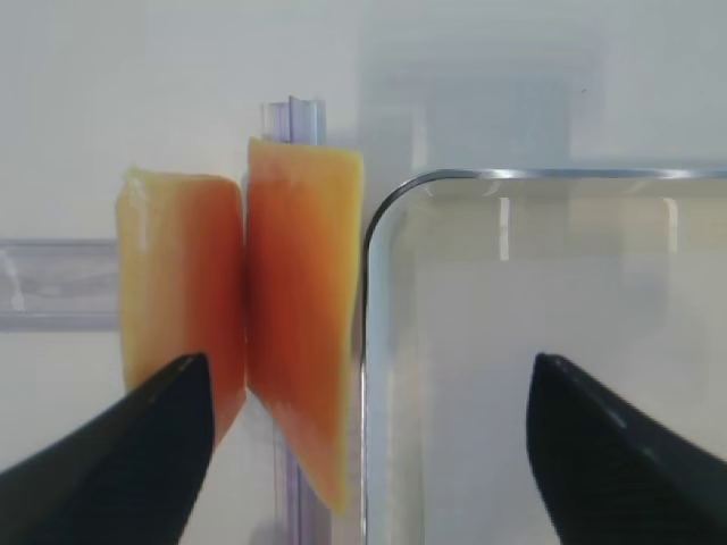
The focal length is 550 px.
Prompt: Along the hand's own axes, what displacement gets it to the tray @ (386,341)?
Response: 0.3 inches to the right, 1.7 inches down, 3.3 inches forward

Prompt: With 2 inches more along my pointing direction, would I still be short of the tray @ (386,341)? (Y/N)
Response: Y

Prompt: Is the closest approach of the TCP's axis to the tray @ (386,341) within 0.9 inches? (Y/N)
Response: N

